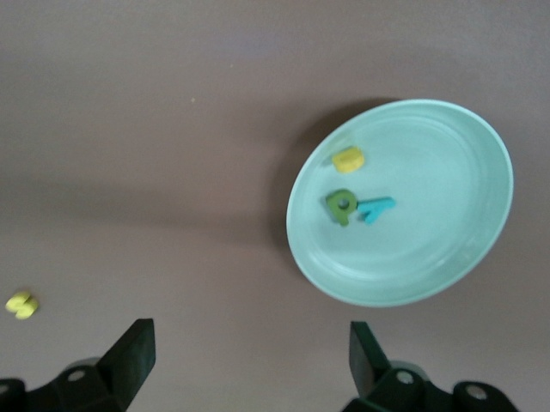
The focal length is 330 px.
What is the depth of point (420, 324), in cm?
37.8
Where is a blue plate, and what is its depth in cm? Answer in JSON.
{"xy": [436, 159], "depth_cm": 28.8}
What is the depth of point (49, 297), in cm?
33.2
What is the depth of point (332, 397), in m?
0.42
